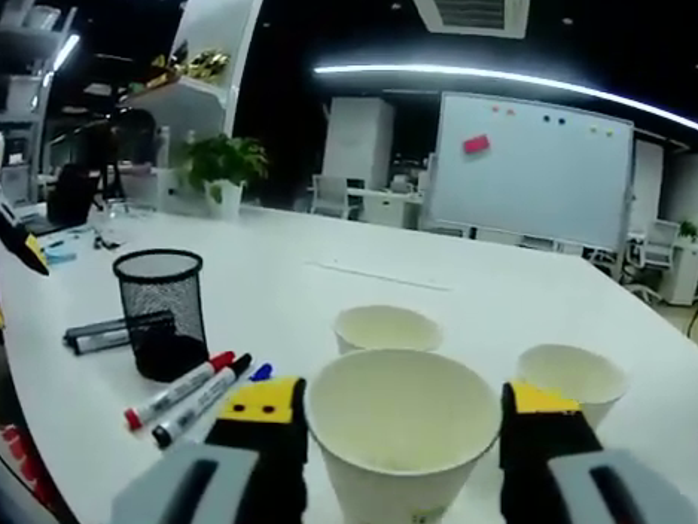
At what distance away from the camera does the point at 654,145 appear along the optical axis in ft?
10.603

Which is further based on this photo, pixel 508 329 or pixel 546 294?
pixel 546 294

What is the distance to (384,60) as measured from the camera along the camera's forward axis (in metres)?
3.552

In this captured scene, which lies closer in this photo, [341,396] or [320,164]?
[341,396]

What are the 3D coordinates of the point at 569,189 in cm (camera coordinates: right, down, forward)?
(90.6, -29.1, 104.5)

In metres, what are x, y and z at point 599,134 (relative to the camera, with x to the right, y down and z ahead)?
(1.032, -0.527, 0.925)

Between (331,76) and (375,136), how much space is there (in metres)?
1.437

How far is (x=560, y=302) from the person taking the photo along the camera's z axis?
1.593ft

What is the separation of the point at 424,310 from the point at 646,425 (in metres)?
0.342

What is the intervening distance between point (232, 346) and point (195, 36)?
182.1 centimetres

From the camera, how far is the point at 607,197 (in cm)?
96.4

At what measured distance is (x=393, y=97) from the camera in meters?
5.512

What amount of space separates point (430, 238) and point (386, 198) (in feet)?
7.621

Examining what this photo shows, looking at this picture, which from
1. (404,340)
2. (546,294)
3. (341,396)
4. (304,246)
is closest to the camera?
(341,396)

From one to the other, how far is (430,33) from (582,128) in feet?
8.301

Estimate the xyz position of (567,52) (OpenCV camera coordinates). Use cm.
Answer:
(220.5, -220.2, 213.7)

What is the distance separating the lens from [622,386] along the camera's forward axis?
0.398 feet

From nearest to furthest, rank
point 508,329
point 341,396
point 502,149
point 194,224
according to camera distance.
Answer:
point 341,396, point 508,329, point 194,224, point 502,149

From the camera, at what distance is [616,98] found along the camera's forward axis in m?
2.493

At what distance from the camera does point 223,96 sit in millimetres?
1232

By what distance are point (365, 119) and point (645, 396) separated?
609.8 centimetres

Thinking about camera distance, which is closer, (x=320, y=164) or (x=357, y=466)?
(x=357, y=466)

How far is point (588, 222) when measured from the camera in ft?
3.378
